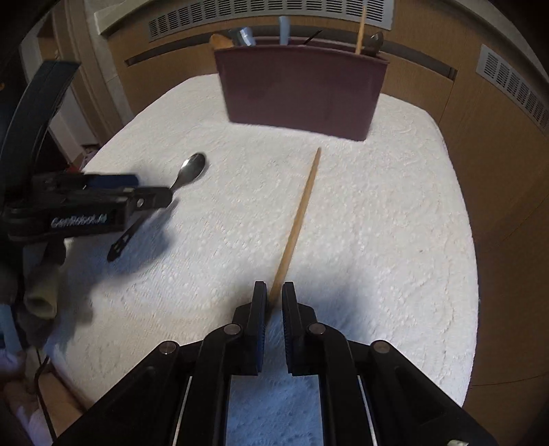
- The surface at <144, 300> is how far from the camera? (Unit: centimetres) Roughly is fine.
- The depth is 13 cm.
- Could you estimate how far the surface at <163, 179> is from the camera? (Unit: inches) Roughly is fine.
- 8 in or so.
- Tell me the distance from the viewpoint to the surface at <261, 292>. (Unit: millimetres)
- About 111 mm from the camera.
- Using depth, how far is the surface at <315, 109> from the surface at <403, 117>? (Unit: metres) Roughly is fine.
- Somewhere around 0.19 m.
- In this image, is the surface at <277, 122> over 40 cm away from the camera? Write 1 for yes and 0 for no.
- 0
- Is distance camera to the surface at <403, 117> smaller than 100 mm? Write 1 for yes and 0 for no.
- 0
